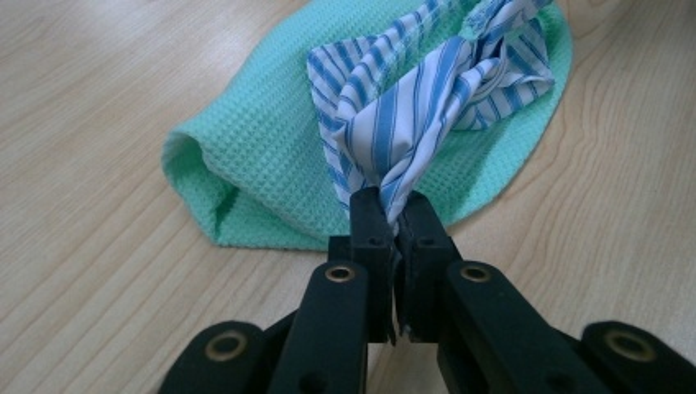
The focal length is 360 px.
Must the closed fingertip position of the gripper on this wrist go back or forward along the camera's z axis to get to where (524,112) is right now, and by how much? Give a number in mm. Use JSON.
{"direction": "forward", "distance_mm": 21}

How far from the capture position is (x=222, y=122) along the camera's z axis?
0.378 feet

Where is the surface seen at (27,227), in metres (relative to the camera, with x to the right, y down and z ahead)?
(-0.130, 0.012, 0.143)

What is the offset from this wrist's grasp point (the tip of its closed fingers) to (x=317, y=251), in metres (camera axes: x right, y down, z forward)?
(-0.020, 0.011, 0.005)

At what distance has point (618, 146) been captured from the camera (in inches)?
5.35

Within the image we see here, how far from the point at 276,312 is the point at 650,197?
0.446ft

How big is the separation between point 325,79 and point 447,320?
0.287 feet

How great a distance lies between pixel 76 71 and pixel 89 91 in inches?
0.81

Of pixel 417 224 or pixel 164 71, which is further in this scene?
pixel 164 71

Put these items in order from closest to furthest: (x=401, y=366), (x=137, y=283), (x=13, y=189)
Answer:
(x=401, y=366) → (x=137, y=283) → (x=13, y=189)

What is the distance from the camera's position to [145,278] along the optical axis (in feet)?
0.419

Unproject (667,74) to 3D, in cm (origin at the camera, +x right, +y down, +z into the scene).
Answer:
(13.6, -5.2, 15.0)

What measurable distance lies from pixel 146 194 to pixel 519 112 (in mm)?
151

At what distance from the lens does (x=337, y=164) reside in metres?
0.114

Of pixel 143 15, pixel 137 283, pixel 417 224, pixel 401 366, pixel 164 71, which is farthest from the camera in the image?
pixel 143 15

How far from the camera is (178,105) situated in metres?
0.169

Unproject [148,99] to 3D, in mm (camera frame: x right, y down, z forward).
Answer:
(-98, -48, 173)

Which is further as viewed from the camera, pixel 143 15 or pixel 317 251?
pixel 143 15

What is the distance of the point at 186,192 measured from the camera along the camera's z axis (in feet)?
0.421

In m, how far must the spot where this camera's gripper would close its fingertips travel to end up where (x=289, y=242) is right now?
0.033

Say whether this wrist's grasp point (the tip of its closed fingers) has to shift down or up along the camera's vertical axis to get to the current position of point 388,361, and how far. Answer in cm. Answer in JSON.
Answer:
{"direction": "down", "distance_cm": 4.2}

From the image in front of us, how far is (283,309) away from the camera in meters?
0.118

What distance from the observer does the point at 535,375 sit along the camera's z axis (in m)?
0.047

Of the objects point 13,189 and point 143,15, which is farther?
point 143,15

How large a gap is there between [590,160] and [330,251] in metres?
0.110

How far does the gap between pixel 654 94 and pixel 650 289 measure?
8.6 cm

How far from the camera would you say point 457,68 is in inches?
3.97
